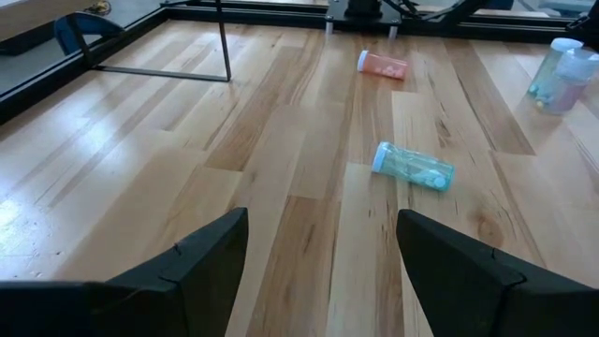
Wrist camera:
1. To get the tool pointing straight at the white cap at 562,43, which way do I go and by how much? In millimetres, please. Roughly is fine.
The offset is 268 millimeters right and 74 millimeters up.
2. To get the tool pointing straight at the pink bottle, which way do I go and by how much? In millimetres, please. Roughly is fine.
The offset is 95 millimeters right and 50 millimeters up.
3. In the approach direction, what's the distance between the fingertips and the pink bottle? In millimetres, please. Roughly is fine.
315 millimeters ahead.
